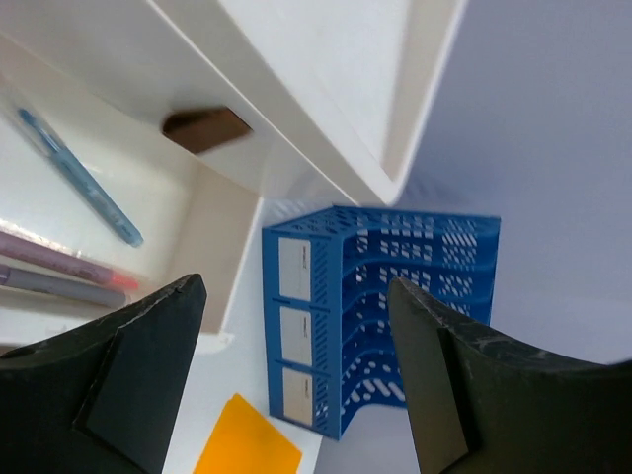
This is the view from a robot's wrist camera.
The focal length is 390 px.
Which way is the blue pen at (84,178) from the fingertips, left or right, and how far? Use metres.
left 0.131 m

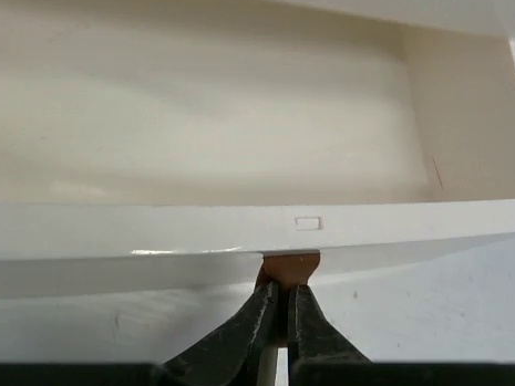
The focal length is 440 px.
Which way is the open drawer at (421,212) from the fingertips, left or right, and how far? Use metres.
right 0.048 m

